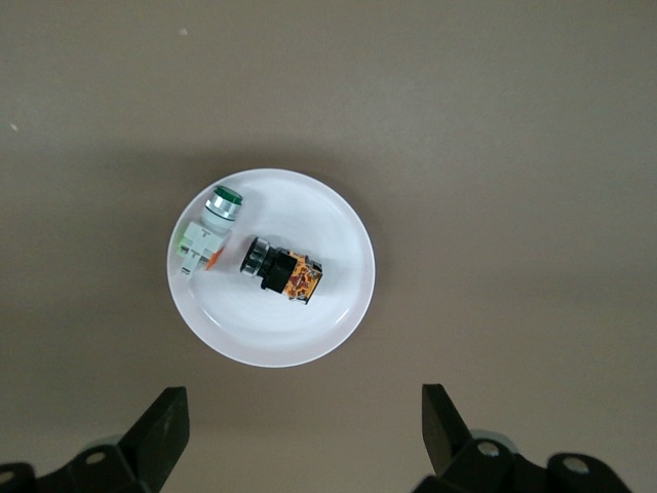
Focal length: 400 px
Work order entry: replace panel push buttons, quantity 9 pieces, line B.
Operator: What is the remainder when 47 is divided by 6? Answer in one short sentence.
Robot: The remainder is 5.
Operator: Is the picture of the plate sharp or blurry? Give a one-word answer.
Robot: Sharp
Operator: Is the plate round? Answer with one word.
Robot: Yes
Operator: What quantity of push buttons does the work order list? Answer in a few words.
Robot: 9 pieces
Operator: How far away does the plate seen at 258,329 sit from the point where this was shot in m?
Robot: 0.383 m, roughly.
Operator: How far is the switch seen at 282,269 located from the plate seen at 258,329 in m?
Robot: ~0.081 m
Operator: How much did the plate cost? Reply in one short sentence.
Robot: The photo doesn't show what the plate cost.
